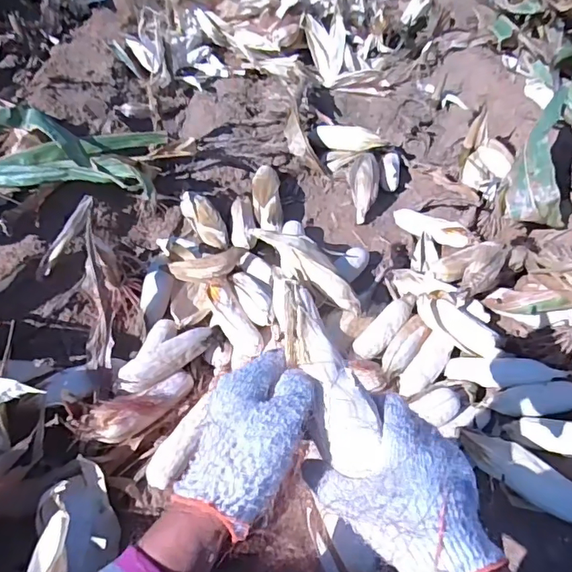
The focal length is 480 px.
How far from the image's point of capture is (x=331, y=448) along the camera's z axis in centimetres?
34.4

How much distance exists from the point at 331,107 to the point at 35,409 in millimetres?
1230

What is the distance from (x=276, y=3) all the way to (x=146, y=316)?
121.0 cm

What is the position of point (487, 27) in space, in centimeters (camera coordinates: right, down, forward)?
(69.2, -88.9, 166.6)

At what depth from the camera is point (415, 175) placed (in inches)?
51.87

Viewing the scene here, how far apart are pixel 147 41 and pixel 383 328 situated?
1.278 meters

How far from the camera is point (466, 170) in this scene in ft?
4.152

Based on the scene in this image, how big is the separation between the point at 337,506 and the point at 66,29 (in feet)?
6.566

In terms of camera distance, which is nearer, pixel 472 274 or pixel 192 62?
pixel 472 274

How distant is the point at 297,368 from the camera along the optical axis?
13.66 inches

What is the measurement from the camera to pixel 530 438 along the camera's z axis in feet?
2.694

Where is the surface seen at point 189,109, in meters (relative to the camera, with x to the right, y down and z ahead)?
(-0.301, -0.552, 1.510)

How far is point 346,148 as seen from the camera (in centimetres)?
133.8

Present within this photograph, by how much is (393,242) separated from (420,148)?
40.5 centimetres

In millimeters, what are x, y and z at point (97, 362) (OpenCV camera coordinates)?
(-329, 134, 843)

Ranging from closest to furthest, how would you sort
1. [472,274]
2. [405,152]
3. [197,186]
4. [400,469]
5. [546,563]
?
[400,469], [546,563], [472,274], [197,186], [405,152]

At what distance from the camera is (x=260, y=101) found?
5.078 feet

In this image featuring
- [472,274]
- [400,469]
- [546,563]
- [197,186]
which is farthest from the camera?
[197,186]

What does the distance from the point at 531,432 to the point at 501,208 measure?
532 mm

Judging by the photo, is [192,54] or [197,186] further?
[192,54]

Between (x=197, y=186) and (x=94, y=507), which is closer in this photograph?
(x=94, y=507)

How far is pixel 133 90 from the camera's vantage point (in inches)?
60.07

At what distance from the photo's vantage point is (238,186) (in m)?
1.277
